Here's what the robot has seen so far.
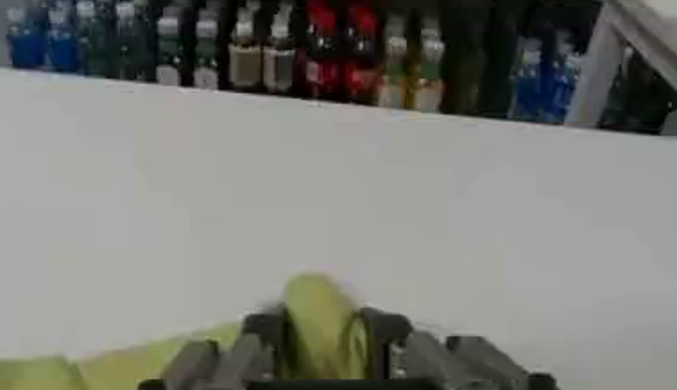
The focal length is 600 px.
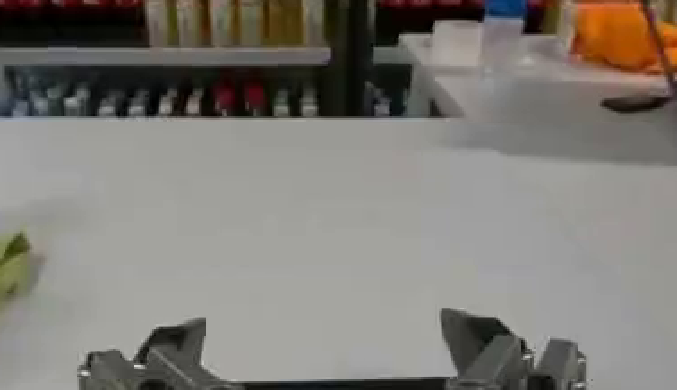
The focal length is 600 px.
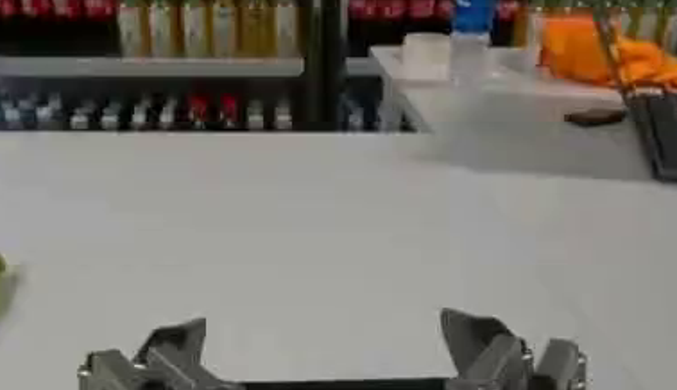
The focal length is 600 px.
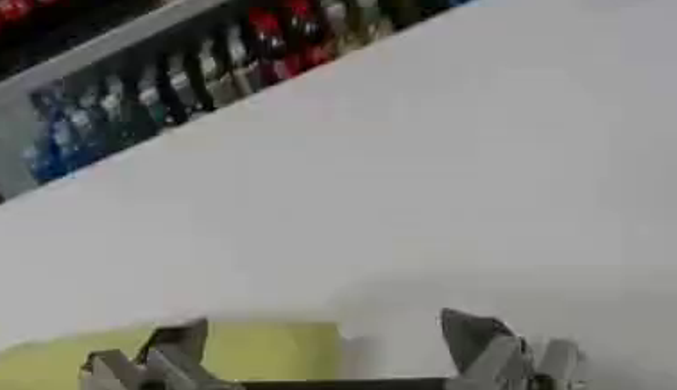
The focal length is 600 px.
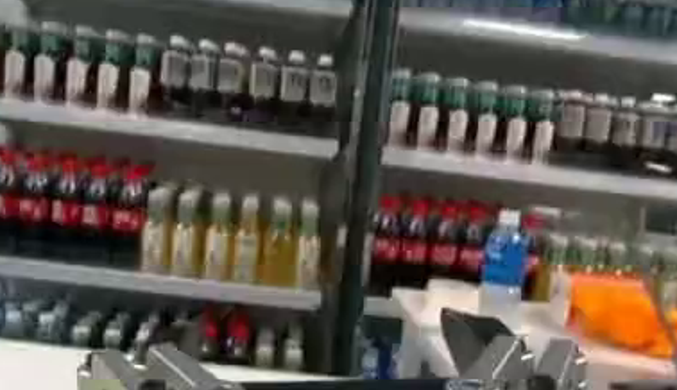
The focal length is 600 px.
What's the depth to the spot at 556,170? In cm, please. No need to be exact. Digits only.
149
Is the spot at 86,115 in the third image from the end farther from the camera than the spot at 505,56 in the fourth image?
Yes
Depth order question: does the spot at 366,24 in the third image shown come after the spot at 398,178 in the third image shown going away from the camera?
Yes
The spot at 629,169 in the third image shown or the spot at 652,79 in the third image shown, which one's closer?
spot at 629,169 in the third image shown
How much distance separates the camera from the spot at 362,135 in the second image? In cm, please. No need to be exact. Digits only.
70
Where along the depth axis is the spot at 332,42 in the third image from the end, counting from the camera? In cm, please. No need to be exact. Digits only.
134
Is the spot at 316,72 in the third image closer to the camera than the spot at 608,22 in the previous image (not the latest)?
No
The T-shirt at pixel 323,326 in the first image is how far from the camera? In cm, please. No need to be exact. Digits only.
20
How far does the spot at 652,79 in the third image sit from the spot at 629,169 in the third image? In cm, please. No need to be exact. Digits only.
45
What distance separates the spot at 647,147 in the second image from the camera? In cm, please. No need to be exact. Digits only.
69
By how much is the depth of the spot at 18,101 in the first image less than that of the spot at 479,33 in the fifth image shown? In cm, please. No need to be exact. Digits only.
119
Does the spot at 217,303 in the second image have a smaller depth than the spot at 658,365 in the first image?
No
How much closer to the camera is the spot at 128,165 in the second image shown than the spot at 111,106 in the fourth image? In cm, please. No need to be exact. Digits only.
66
